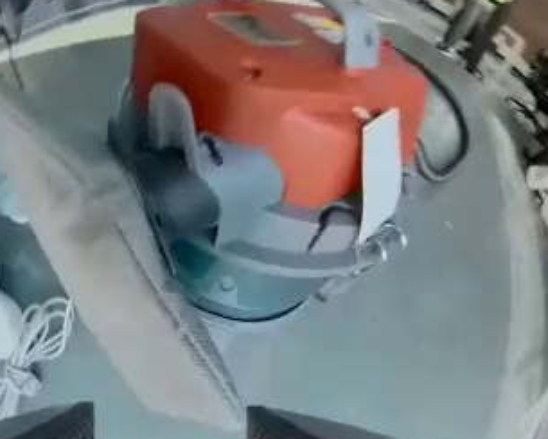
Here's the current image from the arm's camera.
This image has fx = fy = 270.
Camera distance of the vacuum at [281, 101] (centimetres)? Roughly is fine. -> Maybe 16 cm.
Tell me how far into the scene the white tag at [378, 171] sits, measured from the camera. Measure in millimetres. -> The depth is 208 mm.
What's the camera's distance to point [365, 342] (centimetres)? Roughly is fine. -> Around 57 cm.
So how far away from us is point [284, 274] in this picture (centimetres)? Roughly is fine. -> Close to 24 cm.
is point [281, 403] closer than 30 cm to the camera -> nope
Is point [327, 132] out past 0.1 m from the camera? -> yep
